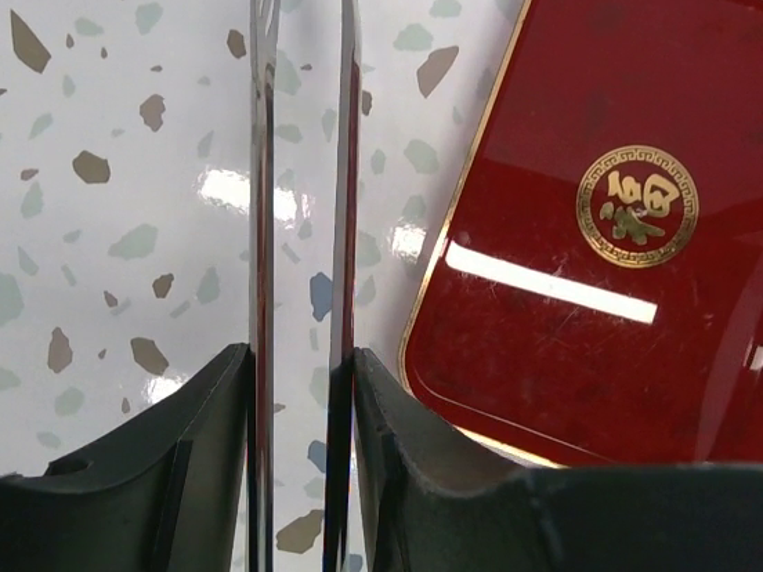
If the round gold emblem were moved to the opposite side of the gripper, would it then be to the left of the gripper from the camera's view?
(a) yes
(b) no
a
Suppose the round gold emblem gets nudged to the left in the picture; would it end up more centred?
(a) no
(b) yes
b
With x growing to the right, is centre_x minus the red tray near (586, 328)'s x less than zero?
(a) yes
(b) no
a
